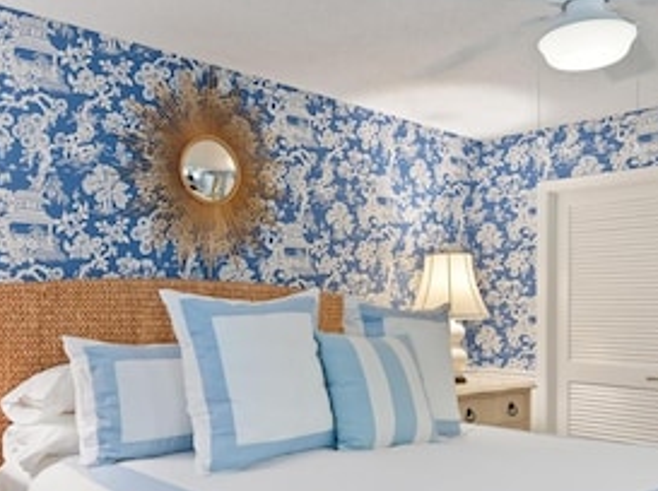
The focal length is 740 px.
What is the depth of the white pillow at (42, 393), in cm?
232.4
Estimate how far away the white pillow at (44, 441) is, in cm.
222.3
